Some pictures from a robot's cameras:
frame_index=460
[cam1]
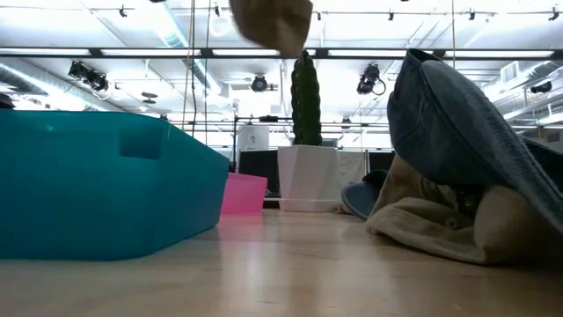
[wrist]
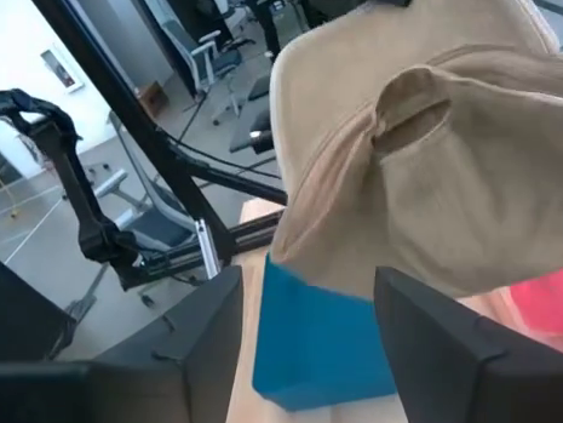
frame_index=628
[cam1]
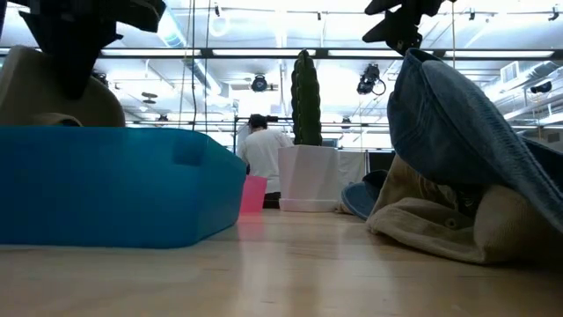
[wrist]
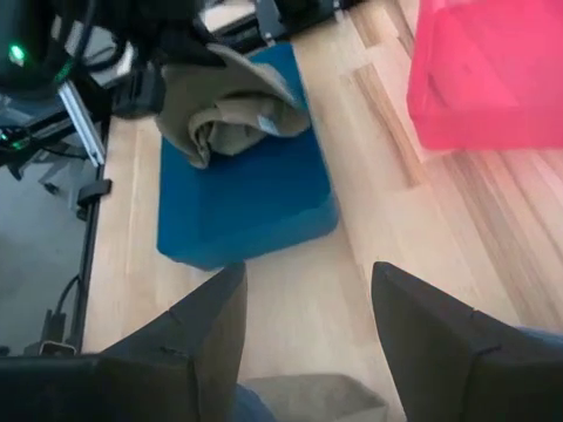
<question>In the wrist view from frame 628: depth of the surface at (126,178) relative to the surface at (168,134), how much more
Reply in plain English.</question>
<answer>Depth difference is 12 cm.</answer>
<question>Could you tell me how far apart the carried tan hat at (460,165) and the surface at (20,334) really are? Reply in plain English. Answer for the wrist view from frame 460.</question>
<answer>About 260 cm.</answer>
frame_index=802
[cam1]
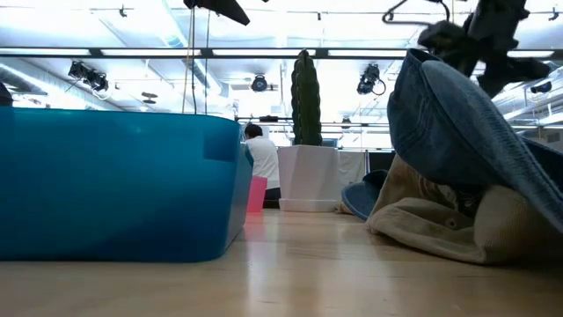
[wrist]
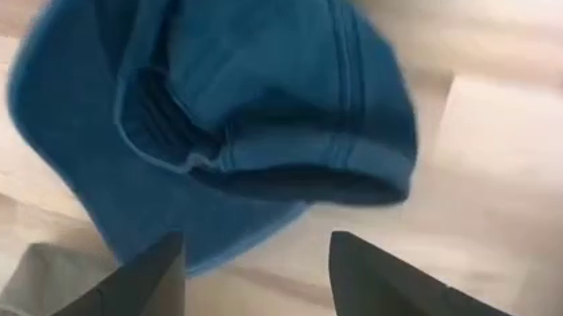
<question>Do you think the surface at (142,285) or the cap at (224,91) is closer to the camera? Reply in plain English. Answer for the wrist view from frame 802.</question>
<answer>Going with the surface at (142,285).</answer>
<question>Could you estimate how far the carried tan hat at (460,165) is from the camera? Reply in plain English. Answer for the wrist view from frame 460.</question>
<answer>The carried tan hat at (460,165) sits about 21 cm away.</answer>
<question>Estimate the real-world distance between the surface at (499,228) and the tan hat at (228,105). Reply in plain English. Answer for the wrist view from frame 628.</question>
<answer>Best guess: 31 cm.</answer>
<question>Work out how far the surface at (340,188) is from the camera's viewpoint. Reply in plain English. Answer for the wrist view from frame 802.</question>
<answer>Estimated at 21 cm.</answer>
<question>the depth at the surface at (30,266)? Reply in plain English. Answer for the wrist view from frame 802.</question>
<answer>Somewhere near 24 cm.</answer>
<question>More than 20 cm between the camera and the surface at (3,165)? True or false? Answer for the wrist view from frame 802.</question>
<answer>true</answer>
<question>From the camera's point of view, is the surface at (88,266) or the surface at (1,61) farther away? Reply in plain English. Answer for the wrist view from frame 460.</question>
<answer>The surface at (1,61), by depth.</answer>
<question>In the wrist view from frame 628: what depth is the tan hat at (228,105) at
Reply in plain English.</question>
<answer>44 cm.</answer>
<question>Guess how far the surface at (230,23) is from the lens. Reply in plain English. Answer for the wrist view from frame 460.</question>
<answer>Looks like 443 cm.</answer>
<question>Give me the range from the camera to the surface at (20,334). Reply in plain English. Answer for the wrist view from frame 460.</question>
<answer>Around 216 cm.</answer>
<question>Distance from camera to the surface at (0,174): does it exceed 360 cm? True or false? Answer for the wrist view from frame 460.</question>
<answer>true</answer>
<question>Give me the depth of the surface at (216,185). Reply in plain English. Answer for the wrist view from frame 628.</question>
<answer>49 cm.</answer>
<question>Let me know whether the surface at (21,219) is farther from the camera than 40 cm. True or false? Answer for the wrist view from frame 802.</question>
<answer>false</answer>
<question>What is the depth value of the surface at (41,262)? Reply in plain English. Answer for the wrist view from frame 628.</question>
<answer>About 182 cm from the camera.</answer>
